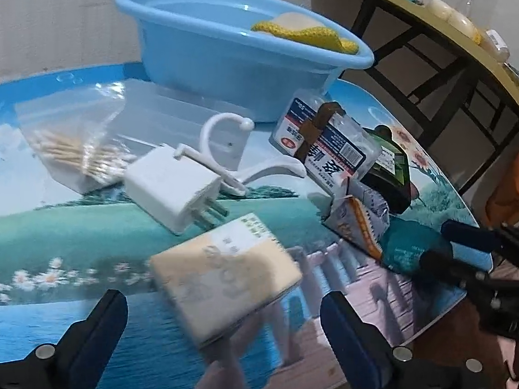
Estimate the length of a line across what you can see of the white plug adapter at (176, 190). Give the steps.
Physical size ≈ 4.2 cm
Endpoints: (155, 219), (198, 162)
Size in pixels = √((198 - 155)² + (219 - 162)²) = 71 px
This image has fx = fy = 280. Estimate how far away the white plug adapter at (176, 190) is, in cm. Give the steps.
Distance from the camera = focal length × physical size / size in pixels = 280 × 4.2 / 71 = 16.6 cm
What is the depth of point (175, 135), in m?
0.177
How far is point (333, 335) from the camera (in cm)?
9.3
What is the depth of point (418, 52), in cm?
54.6
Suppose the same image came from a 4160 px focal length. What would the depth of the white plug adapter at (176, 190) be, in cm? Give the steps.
Distance from the camera = focal length × physical size / size in pixels = 4160 × 4.2 / 71 = 246.1 cm
